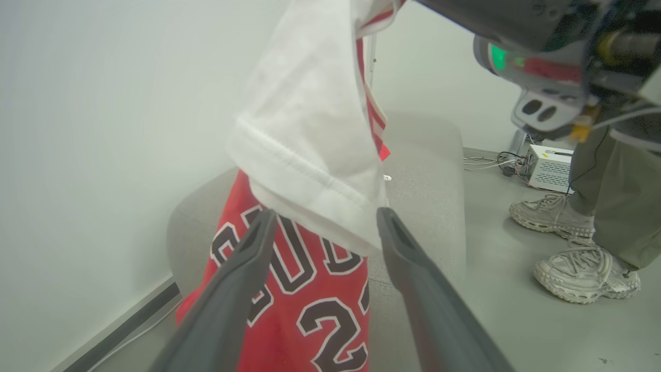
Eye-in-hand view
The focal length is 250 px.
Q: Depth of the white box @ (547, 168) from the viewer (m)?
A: about 1.062 m
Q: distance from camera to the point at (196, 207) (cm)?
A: about 45.9 cm
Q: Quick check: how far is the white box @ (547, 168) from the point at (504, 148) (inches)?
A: about 10.5 in
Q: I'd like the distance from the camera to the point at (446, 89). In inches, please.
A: about 51.2 in
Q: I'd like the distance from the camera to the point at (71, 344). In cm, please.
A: about 47.5 cm
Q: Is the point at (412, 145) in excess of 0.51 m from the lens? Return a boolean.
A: true
